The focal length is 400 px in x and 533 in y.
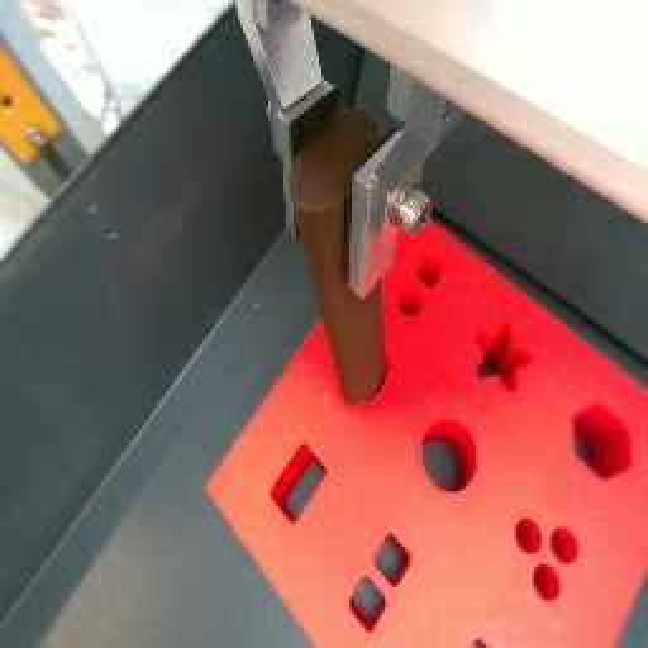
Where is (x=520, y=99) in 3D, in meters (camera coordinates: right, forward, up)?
(0.034, 0.066, 0.028)

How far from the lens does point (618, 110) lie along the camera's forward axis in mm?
58

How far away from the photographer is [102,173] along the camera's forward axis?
262 millimetres

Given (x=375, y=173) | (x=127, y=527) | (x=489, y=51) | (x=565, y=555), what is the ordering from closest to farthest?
(x=489, y=51) < (x=375, y=173) < (x=565, y=555) < (x=127, y=527)

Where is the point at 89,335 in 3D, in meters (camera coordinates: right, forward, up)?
(-0.167, 0.288, -0.006)

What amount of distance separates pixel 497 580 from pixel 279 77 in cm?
23.6

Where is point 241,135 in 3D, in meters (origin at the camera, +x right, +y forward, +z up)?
(-0.062, 0.325, 0.117)

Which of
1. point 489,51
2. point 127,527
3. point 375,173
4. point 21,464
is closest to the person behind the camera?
point 489,51

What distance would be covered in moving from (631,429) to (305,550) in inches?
8.51

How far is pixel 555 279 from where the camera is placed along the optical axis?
1.063 ft

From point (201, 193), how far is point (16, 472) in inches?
8.03

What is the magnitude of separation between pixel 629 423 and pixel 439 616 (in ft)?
0.50

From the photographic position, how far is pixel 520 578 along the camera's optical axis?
23.1 cm

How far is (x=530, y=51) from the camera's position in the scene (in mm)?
63

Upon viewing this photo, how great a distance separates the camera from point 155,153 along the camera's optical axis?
0.28 m

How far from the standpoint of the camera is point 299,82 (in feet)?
0.43

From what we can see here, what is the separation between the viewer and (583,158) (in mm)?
64

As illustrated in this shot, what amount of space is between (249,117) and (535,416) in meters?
0.27

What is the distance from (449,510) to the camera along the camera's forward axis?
248mm

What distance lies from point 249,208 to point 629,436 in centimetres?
31.0

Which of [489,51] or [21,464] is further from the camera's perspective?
[21,464]

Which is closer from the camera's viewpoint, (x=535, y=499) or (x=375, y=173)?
(x=375, y=173)

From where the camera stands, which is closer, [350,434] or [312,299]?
[350,434]
